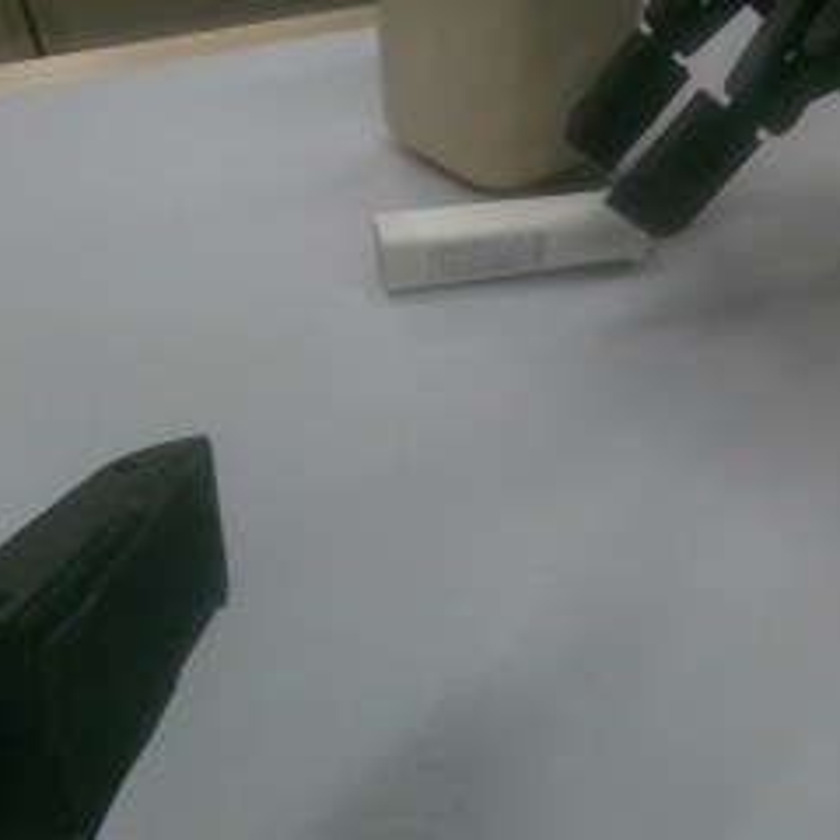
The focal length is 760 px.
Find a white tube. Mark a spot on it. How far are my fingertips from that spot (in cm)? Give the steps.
Where the fingertips would meet: at (552, 471), depth ≈ 11.4 cm
White tube: at (463, 243), depth ≈ 23.7 cm
Ahead = object depth - fingertip depth = 23.7 - 11.4 = 12.3 cm
Right of the fingertips ≈ -1.7 cm
Down from the fingertips ≈ -6.3 cm
Straight-line distance = √(ahead² + right² + down²) = √(12.3² + (-1.7)² + (-6.3)²) = 13.9 cm
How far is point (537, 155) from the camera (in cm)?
28.4
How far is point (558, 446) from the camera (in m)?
0.200
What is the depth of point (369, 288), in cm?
24.5
